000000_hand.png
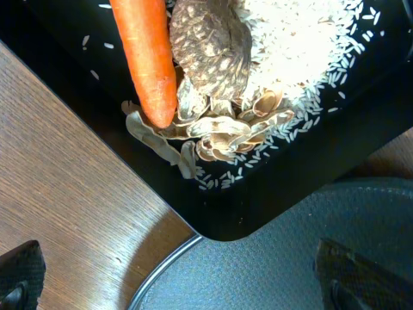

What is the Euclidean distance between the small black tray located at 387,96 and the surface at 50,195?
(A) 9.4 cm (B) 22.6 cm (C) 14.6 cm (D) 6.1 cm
B
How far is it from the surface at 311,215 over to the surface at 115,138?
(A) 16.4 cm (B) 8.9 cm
A
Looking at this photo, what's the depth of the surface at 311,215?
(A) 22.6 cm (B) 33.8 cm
A
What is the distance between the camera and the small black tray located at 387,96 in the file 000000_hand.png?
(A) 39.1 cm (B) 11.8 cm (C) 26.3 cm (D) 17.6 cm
D
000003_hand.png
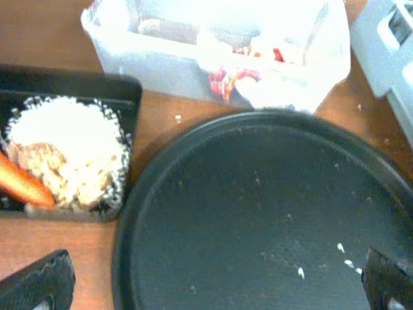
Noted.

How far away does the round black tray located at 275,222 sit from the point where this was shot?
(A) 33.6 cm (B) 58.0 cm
A
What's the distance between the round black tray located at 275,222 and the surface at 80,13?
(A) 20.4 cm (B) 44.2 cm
B
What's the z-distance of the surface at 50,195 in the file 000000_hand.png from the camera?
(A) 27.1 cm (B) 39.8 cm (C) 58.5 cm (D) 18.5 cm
D
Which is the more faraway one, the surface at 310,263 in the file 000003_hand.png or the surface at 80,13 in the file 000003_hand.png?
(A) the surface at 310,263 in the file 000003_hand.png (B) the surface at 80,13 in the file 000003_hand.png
B
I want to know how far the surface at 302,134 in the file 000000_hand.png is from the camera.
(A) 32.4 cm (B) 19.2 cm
B
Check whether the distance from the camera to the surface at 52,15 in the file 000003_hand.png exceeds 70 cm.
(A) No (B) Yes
A
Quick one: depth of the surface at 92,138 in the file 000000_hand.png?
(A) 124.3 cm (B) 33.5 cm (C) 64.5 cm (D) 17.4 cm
D
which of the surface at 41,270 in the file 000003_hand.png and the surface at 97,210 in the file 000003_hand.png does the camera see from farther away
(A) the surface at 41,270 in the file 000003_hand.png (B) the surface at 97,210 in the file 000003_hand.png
B
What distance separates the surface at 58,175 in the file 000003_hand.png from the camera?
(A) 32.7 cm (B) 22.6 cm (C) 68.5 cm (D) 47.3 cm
A
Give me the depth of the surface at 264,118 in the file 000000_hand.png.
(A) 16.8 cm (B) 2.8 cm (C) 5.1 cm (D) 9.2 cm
A
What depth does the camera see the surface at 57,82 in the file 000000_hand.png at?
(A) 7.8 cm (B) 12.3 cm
B
